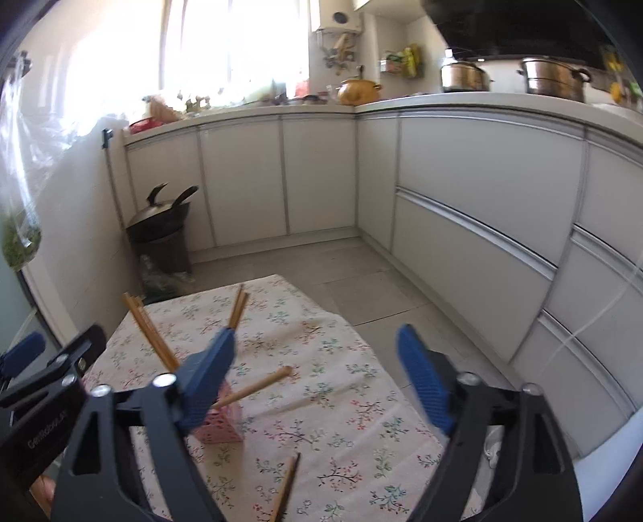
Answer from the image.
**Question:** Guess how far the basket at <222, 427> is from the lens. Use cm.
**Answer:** 25.1 cm

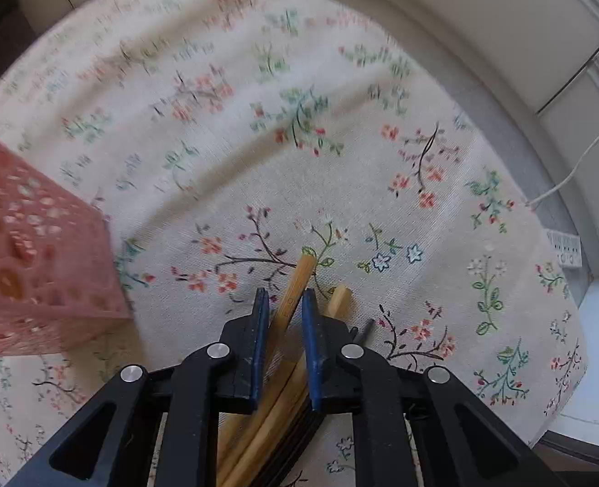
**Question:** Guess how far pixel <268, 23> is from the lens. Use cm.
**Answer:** 17.1 cm

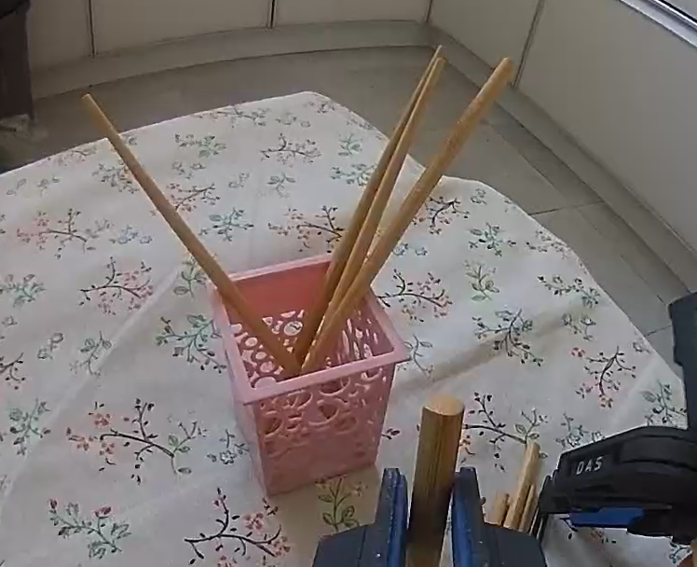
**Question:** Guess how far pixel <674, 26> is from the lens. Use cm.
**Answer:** 72.7 cm

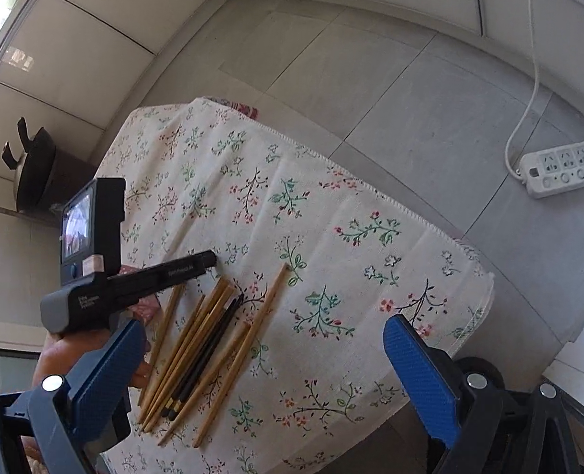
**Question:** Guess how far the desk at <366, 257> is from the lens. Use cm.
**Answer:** 22.9 cm

